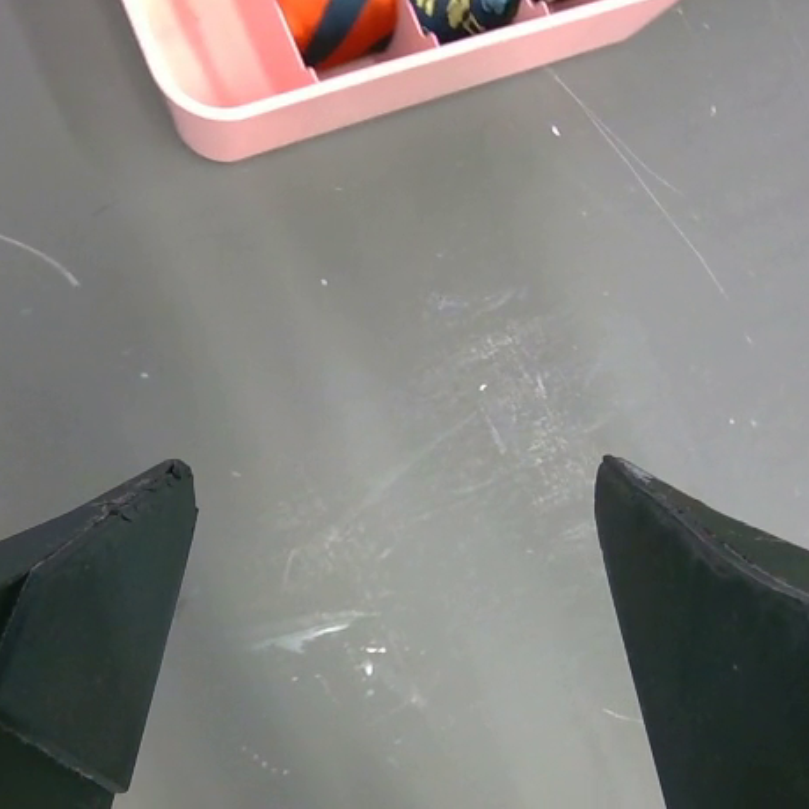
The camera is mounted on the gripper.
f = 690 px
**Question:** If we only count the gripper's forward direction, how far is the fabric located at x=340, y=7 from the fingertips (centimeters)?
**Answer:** roughly 25.3 cm

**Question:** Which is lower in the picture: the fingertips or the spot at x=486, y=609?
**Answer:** the spot at x=486, y=609

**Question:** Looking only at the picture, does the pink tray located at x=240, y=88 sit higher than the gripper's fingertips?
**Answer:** yes

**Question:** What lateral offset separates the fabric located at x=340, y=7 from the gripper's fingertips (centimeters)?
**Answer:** left: 2.5 cm

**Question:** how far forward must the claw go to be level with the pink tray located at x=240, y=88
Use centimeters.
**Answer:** roughly 27.2 cm

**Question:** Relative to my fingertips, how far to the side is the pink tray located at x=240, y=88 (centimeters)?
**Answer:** left: 8.2 cm

